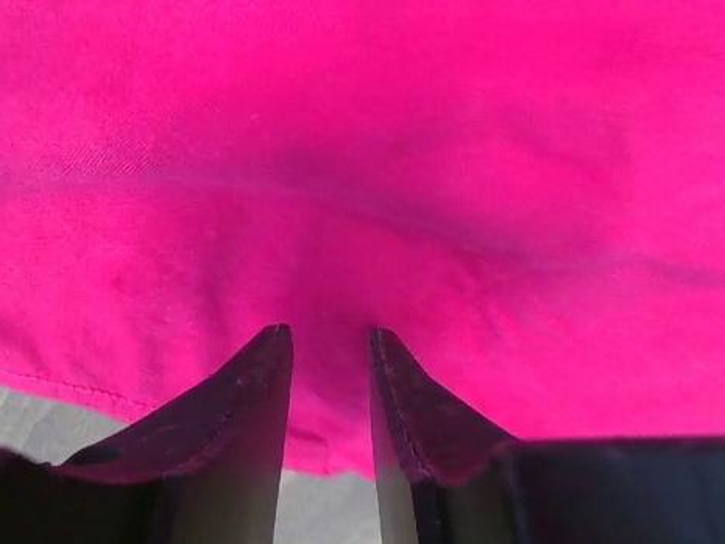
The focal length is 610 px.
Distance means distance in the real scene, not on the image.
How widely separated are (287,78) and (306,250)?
42mm

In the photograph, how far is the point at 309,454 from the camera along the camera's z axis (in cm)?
18.3

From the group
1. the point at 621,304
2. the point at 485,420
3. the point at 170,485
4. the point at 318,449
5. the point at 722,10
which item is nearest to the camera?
the point at 170,485

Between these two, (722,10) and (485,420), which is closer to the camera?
(485,420)

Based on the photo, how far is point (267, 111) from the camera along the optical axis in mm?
137

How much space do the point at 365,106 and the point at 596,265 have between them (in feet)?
0.218

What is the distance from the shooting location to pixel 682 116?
12.8 centimetres

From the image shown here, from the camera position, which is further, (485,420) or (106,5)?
(106,5)

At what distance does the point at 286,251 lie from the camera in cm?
15.5

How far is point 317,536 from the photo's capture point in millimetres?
209

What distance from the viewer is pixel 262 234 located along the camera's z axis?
0.154 m

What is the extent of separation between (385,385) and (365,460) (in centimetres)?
8.9

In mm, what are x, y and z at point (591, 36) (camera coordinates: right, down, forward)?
(47, -48, 125)

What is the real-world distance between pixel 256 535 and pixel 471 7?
10.8 cm

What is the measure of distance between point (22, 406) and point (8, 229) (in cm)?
6.3

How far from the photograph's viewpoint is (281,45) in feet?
0.426

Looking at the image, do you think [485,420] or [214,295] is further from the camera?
[214,295]

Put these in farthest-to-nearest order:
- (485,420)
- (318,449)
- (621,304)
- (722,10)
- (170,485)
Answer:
(318,449) > (621,304) > (722,10) > (485,420) > (170,485)

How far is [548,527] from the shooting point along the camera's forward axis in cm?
3.1

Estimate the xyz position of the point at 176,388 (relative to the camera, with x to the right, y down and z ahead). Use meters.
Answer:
(-0.054, 0.034, 0.175)

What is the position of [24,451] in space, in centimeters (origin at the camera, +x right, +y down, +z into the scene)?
(-11.2, 5.9, 19.8)

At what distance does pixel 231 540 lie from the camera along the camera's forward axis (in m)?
0.081

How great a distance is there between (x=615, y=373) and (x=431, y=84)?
88mm
